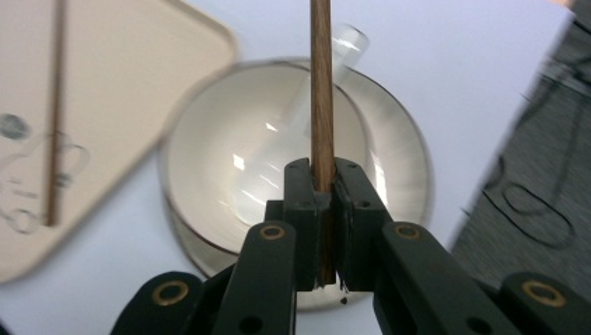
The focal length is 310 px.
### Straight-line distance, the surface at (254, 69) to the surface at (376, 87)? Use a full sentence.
Taking depth into account, the surface at (254, 69) and the surface at (376, 87) are 3.8 inches apart.

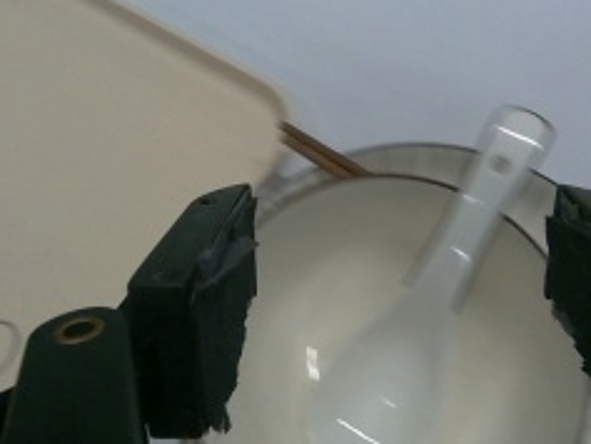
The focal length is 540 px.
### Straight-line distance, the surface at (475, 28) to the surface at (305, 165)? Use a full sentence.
Taking depth into account, the surface at (475, 28) and the surface at (305, 165) are 5.2 inches apart.

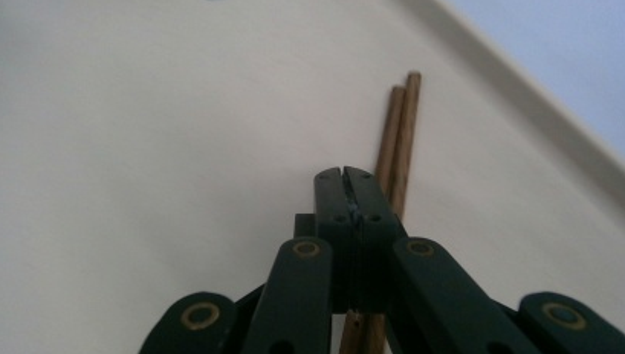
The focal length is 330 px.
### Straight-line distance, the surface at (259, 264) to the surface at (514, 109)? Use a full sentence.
Taking depth into account, the surface at (259, 264) and the surface at (514, 109) are 4.0 inches apart.

